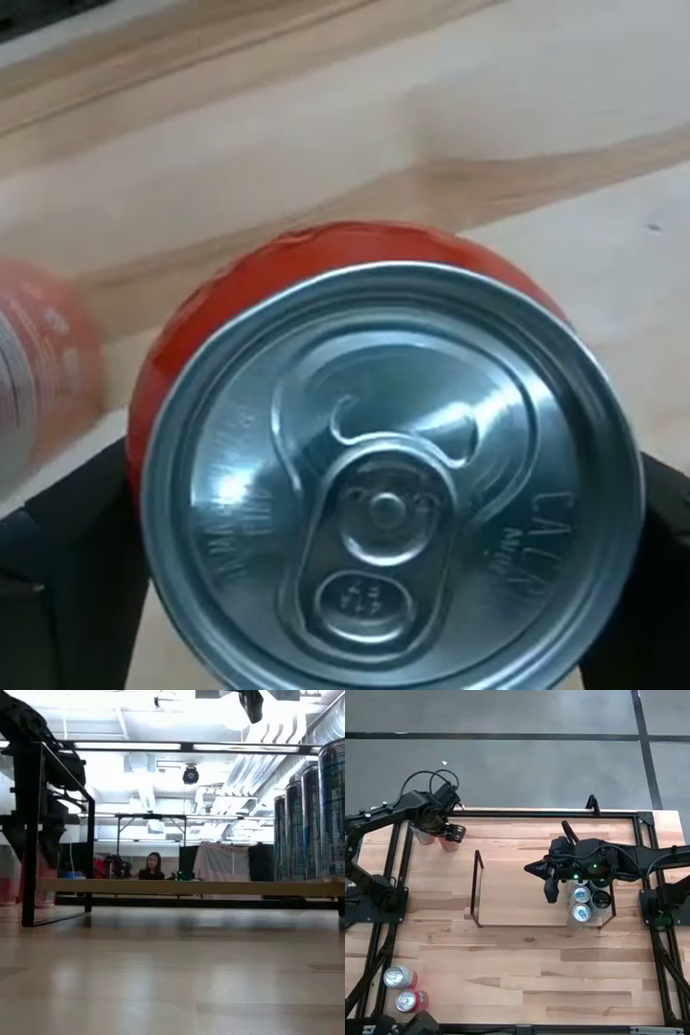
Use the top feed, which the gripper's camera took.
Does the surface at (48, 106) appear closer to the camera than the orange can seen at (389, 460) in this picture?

nope

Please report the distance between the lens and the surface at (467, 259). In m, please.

approx. 0.076m

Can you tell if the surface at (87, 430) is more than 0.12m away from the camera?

yep

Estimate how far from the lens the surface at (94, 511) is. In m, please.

approx. 0.069m

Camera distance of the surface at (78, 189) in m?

approx. 0.175m

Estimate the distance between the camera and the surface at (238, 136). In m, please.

approx. 0.177m

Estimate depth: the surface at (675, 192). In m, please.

approx. 0.190m

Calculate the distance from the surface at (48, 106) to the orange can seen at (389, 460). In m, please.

approx. 0.157m

